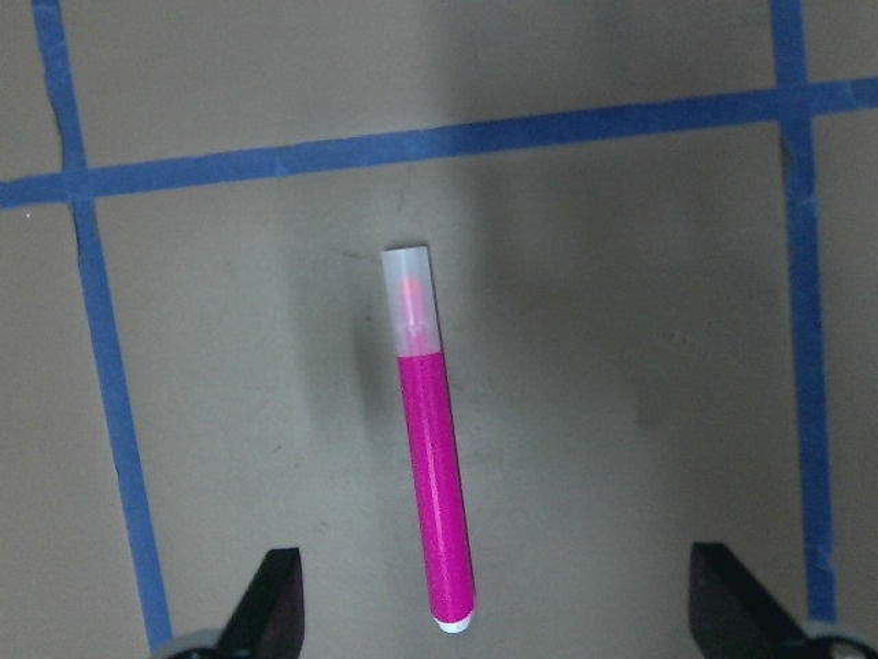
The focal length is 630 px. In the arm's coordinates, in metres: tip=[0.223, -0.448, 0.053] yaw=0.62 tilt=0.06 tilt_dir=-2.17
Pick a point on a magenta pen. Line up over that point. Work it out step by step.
Magenta pen: pixel (435, 481)
Spot straight below the gripper: (489, 485)
Error right in the image ≈ -0.017 m
Error up in the image ≈ 0.004 m
Image right, in the arm's axes = (cos(yaw), sin(yaw)) = (cos(0.62), sin(0.62)) = (0.814, 0.581)
Image up, in the arm's axes = (-sin(yaw), cos(yaw)) = (-0.581, 0.814)
Move = error right · image right + error up · image up = -0.017 · (0.814, 0.581) + 0.004 · (-0.581, 0.814) = (-0.016, -0.007) m
Goal = tip + move = (0.223, -0.448) + (-0.016, -0.007) = (0.207, -0.455) m
Distance to move = √((-0.016)² + (-0.007)²) = 0.017 m
Lined up to begin with (within 0.02 m)? 0.017 < 0.02, so yes
